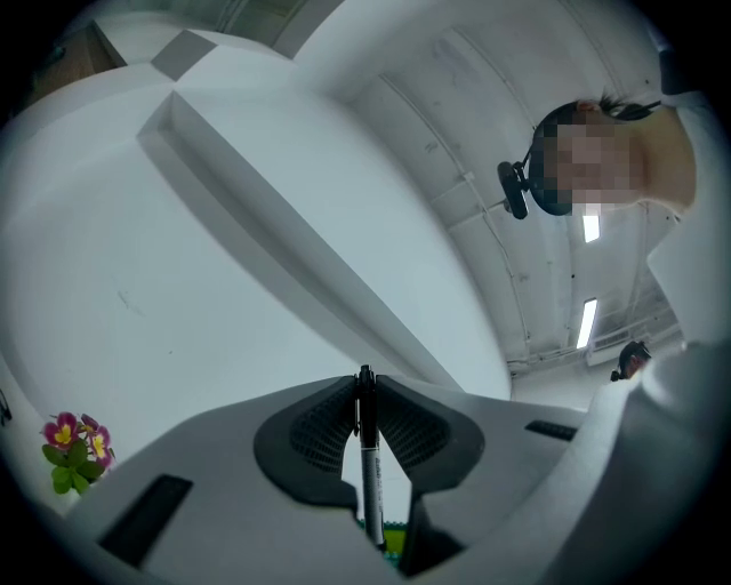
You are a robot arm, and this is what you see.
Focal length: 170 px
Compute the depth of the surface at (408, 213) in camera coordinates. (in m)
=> That's 1.054 m.
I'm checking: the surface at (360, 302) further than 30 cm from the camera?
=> Yes
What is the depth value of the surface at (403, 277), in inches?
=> Looks like 28.0 in.
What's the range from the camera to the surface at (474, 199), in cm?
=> Somewhere near 150.4 cm.
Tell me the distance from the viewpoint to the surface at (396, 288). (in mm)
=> The camera is 642 mm from the surface at (396, 288).
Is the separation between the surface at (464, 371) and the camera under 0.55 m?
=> No
